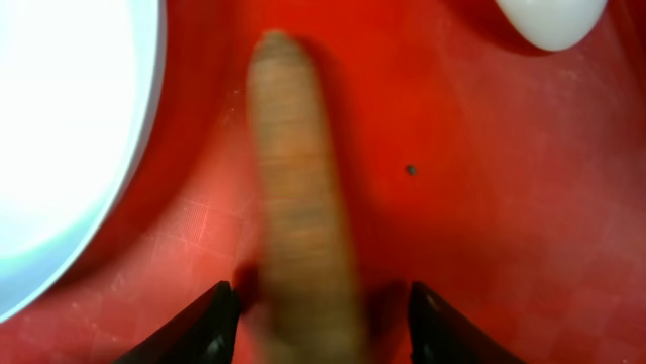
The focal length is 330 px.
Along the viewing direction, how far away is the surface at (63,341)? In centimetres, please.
10.7 cm.
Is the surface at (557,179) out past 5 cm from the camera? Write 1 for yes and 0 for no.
1
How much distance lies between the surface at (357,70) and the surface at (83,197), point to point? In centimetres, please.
8.9 cm.
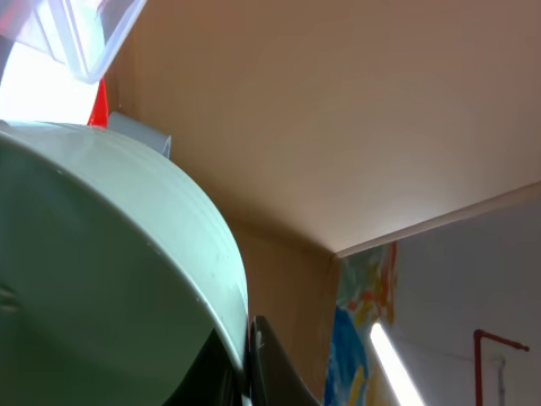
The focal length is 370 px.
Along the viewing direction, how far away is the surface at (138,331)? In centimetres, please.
13.4 cm.
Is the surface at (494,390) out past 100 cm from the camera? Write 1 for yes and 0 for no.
1
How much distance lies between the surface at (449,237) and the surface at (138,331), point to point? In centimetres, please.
217.7 cm.
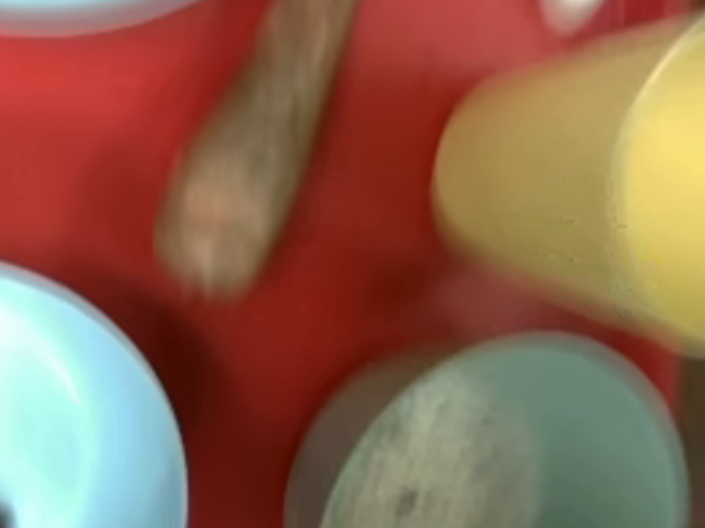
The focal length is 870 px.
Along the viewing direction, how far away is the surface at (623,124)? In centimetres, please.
19.2 cm.
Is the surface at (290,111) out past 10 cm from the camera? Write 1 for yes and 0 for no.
1
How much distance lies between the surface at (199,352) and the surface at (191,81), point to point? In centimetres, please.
7.5 cm.
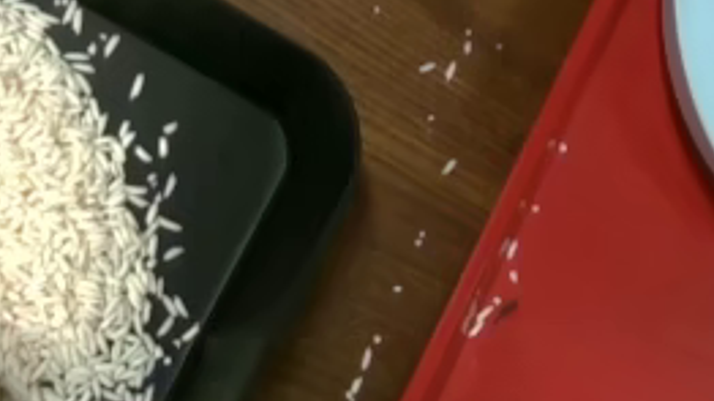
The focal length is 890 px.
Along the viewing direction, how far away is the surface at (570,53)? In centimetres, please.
26.7 cm.
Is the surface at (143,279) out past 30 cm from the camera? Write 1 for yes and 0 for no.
0
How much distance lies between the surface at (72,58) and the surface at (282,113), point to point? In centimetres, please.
5.7 cm.
